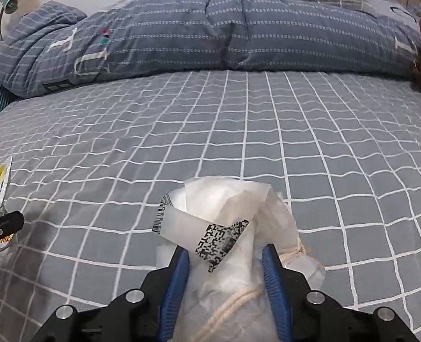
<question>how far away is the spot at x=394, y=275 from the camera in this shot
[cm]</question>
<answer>Roughly 14.5 centimeters from the viewpoint.</answer>
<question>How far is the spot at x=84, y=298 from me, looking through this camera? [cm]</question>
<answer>Around 16.2 centimeters.</answer>
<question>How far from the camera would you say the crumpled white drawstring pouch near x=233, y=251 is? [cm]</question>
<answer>That's 10.0 centimeters.</answer>
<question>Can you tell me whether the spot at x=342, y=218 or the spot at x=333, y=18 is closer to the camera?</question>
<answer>The spot at x=342, y=218, it seems.</answer>
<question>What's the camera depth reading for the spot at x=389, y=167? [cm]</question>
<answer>Roughly 24.5 centimeters.</answer>
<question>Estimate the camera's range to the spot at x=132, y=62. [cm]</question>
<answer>That's 61.3 centimeters.</answer>
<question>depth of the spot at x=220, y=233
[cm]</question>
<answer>I'd estimate 10.5 centimeters.</answer>
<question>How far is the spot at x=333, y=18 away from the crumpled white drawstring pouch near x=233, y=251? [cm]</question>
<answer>The distance is about 66.5 centimeters.</answer>
